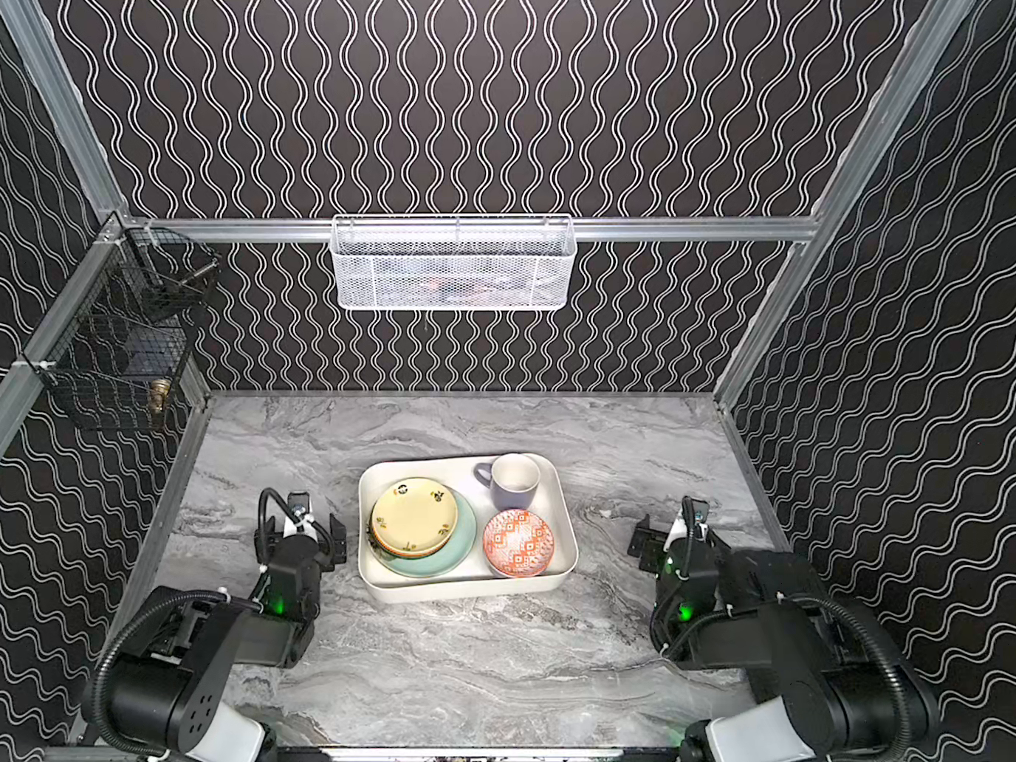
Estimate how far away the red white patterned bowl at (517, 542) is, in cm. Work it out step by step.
Actual span ≈ 11.7 cm
Opposite edges: (492, 518), (542, 567)
Apparent span = √((542 - 492)² + (567 - 518)²) = 70 px
Focal length ≈ 550 px
Distance from the camera = focal length × actual span / apparent span = 550 × 11.7 / 70 = 91.9 cm
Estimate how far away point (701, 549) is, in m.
0.73
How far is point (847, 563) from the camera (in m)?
0.88
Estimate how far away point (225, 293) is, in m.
1.07
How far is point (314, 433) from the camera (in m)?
1.16
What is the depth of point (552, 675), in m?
0.85
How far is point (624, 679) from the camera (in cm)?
85.1
